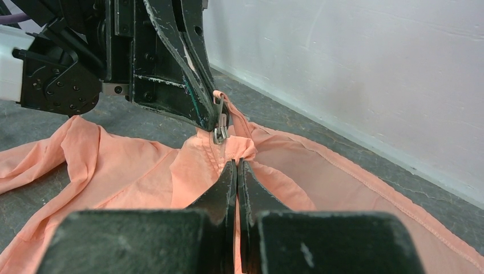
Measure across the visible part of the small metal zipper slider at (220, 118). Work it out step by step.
True size ≈ 3.2 cm
Opposite edges: (220, 96), (220, 144)
Size in pixels = 144 - 96 = 48 px
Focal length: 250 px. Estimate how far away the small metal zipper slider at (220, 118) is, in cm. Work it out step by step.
Depth = focal length · true size / size in pixels = 250 · 3.2 / 48 = 16.7 cm
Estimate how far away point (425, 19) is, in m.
0.288
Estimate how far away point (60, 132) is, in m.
0.359
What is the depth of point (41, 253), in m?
0.283
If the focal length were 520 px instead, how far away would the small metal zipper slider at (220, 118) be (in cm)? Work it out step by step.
Depth = focal length · true size / size in pixels = 520 · 3.2 / 48 = 34.7 cm
